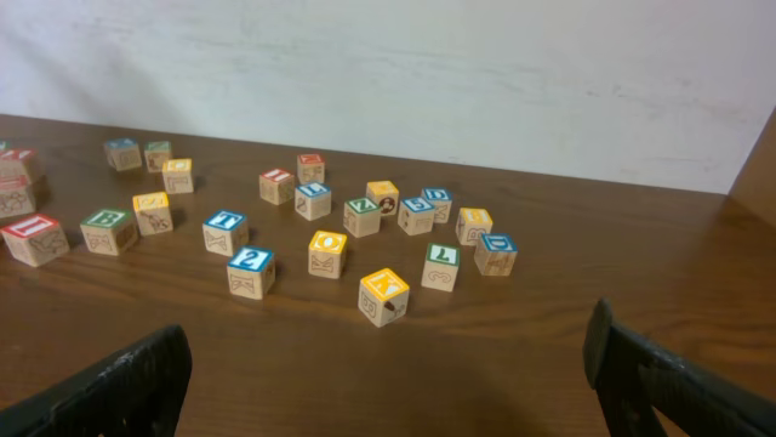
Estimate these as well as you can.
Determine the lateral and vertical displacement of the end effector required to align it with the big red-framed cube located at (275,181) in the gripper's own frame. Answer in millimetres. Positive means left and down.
(126, 78)
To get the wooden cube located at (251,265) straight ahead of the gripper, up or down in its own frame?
down
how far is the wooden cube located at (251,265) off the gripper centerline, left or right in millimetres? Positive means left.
109
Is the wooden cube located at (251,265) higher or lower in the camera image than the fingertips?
higher
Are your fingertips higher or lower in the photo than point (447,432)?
higher
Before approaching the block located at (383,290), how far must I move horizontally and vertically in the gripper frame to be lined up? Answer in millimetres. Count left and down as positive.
(2, 110)
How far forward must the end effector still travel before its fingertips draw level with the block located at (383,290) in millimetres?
186
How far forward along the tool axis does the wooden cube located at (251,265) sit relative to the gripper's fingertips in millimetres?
202
